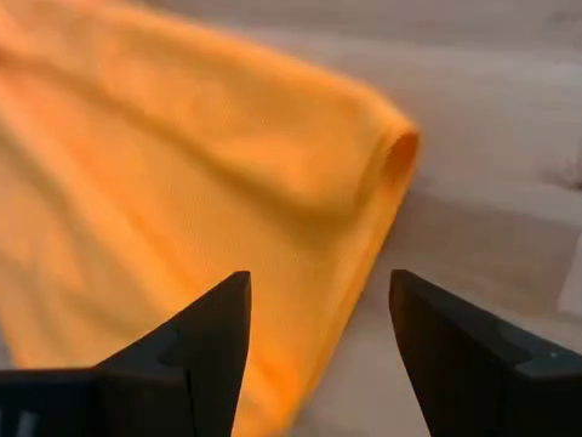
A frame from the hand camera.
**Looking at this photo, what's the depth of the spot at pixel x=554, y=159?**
15.4 centimetres

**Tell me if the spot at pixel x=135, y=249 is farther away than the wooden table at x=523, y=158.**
yes

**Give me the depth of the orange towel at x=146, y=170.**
21.1 centimetres

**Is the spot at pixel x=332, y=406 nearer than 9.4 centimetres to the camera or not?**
no

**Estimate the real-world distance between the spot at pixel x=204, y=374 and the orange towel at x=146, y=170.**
16.8 centimetres

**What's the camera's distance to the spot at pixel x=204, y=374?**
6.5 centimetres

